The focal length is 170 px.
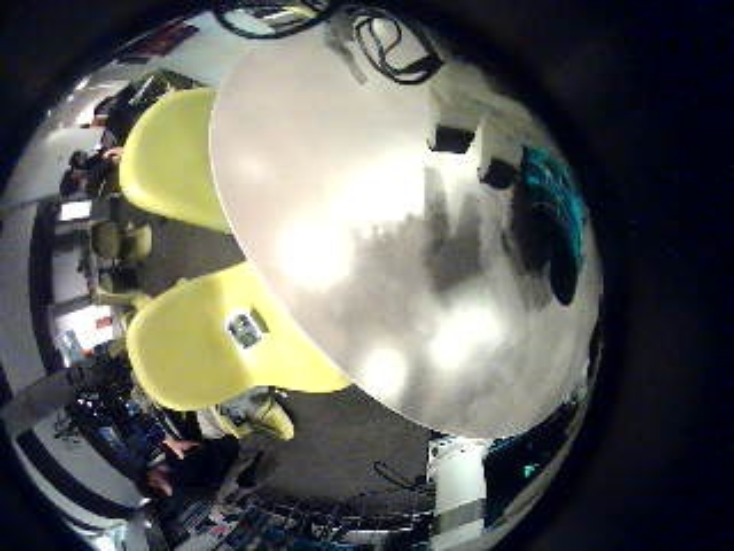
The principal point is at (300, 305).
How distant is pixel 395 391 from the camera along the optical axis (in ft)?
0.47

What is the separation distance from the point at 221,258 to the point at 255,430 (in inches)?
54.12

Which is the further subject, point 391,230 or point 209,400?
point 209,400

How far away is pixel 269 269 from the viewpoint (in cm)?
17.1

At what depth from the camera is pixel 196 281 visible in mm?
537

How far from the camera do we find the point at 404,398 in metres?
0.14

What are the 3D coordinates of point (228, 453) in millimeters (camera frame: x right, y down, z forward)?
(-442, 932, 815)

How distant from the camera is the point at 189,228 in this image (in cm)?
132.6

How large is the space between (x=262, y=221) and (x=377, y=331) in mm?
151

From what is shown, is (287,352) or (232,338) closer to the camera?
(287,352)

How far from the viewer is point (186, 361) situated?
20.82 inches

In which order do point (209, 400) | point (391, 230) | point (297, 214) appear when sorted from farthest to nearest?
point (209, 400)
point (297, 214)
point (391, 230)

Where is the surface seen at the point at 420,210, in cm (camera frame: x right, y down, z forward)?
(9.3, -7.2, 10.2)

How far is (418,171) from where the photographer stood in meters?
0.09

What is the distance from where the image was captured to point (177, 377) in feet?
1.60

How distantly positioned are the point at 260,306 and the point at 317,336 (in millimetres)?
463

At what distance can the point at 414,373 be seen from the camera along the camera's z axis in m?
0.13

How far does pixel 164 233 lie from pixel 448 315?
2.31 metres

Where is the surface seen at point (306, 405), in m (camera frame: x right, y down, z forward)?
(0.059, 0.775, 1.218)

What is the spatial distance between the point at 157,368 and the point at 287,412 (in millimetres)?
1184

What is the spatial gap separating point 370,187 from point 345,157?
1.41 inches

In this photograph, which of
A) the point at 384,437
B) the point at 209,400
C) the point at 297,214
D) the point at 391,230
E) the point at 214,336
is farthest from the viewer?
the point at 384,437

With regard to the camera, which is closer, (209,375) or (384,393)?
(384,393)
